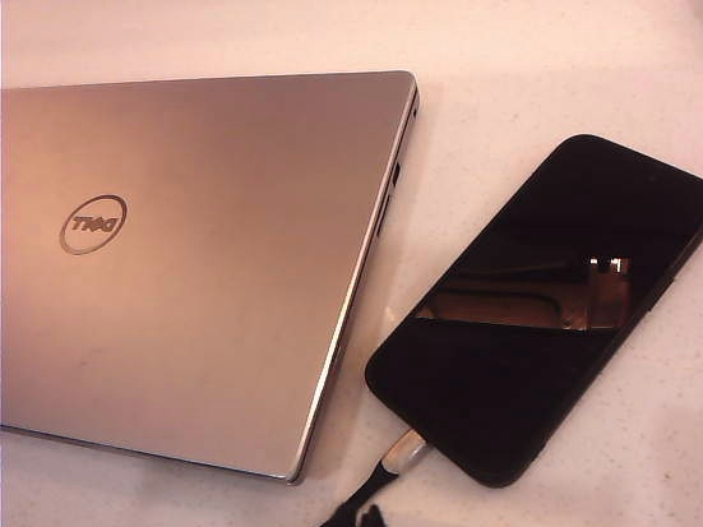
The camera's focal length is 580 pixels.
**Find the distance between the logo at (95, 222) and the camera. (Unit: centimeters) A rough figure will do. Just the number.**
32

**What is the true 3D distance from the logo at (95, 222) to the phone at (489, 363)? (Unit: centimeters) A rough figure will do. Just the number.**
23

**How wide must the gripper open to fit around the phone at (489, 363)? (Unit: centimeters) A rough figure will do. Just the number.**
8

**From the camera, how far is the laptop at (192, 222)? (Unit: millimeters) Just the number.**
303

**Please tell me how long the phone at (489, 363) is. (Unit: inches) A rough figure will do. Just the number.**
6

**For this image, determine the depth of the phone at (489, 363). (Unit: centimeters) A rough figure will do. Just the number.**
24

